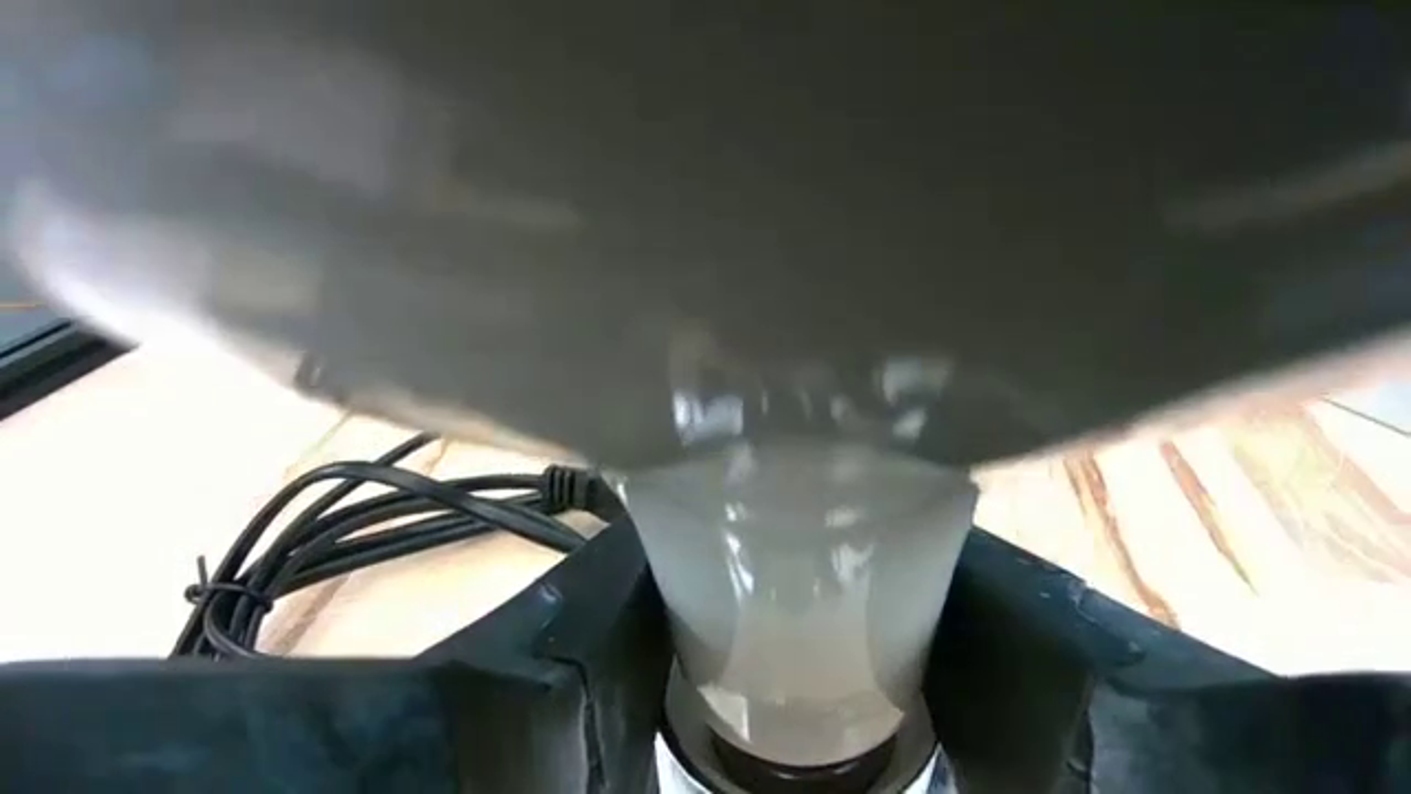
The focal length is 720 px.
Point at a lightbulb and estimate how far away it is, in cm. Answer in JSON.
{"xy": [801, 530], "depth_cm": 5.9}
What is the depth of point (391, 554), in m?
0.22
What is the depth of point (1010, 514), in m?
0.24
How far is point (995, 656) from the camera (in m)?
0.07
